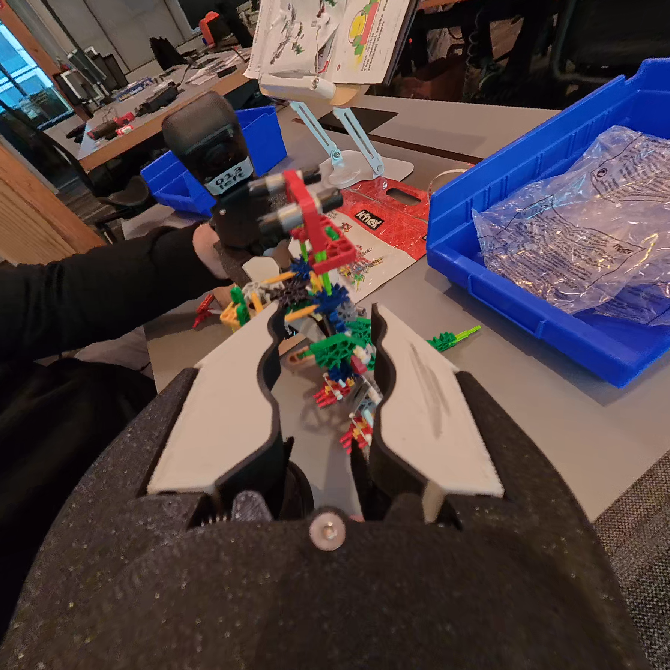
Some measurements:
**Question:** Depth reading at the spot at column 564, row 29?
[A] 108.4 centimetres
[B] 53.5 centimetres
**Answer:** A

**Question:** Does the spot at column 62, row 227 fall at a range of less than 200 centimetres from the camera?
[A] No
[B] Yes
**Answer:** B

**Question:** What is the depth value of the spot at column 223, row 161?
[A] 21.1 centimetres
[B] 32.2 centimetres
**Answer:** A

**Question:** Of the two, the spot at column 449, row 113 and the spot at column 39, row 346, which is closest to the camera?
[A] the spot at column 449, row 113
[B] the spot at column 39, row 346
**Answer:** B

**Question:** Measure the spot at column 449, row 113 to the spot at column 223, row 161, straight line.
[A] 112.3 centimetres
[B] 33.3 centimetres
[C] 61.1 centimetres
[D] 18.1 centimetres
**Answer:** C

**Question:** Are the camera and the spot at column 552, row 237 separated by more than 60 centimetres?
[A] No
[B] Yes
**Answer:** A

**Question:** distance from camera to the spot at column 666, row 661?
[A] 12.2 centimetres
[B] 26.7 centimetres
[C] 58.4 centimetres
**Answer:** C

**Question:** Please determine how far apart the spot at column 666, row 661 and the spot at column 62, row 227 are.
[A] 86.2 centimetres
[B] 170.2 centimetres
[C] 336.2 centimetres
**Answer:** B

